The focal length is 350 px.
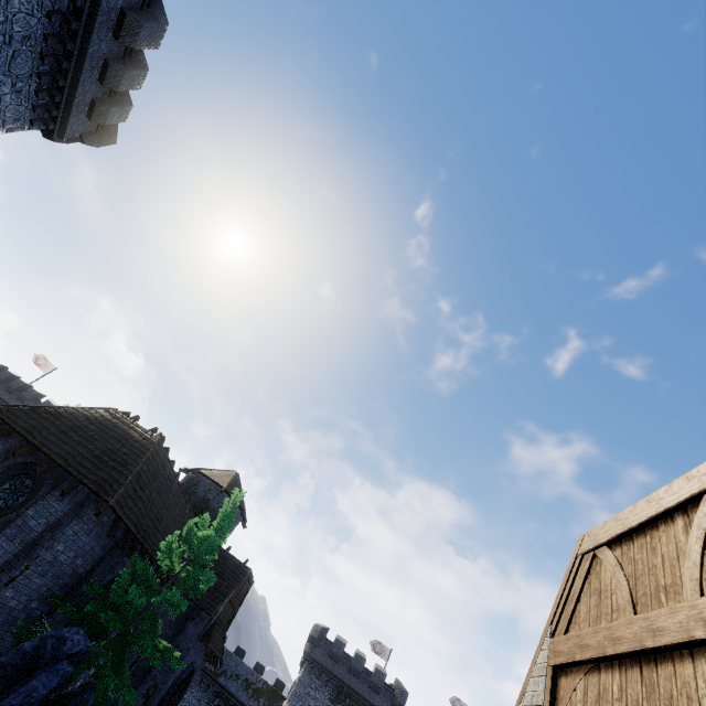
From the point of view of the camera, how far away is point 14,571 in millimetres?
10766

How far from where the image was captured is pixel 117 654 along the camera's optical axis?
1178 centimetres

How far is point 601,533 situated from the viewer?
19.2ft

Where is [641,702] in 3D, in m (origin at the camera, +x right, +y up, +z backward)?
(3.24, -3.92, -3.96)

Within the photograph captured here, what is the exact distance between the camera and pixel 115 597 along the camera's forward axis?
12.1m

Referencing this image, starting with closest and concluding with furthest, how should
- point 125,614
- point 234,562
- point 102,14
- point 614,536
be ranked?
point 614,536
point 125,614
point 102,14
point 234,562

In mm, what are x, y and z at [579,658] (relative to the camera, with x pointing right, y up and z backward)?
(3216, -4327, -5008)

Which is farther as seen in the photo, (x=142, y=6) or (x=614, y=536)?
(x=142, y=6)

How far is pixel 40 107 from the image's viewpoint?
52.4 ft

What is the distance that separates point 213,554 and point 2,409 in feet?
33.3

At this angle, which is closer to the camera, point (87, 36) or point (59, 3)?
point (59, 3)

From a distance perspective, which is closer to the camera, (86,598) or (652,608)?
(652,608)

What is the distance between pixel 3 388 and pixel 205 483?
37843mm

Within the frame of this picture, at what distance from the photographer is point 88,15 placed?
42.8 ft

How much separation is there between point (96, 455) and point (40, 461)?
1786 millimetres

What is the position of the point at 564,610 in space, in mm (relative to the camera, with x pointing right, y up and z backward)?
(3549, -4327, -5930)

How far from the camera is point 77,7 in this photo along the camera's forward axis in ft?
41.8

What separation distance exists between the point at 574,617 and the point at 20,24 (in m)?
22.9

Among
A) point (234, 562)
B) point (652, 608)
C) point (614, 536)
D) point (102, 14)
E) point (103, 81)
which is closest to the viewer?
point (652, 608)

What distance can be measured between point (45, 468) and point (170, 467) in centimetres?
579

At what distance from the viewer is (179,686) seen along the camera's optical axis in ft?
68.6

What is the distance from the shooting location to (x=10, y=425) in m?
13.4

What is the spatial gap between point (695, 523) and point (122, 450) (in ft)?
56.4
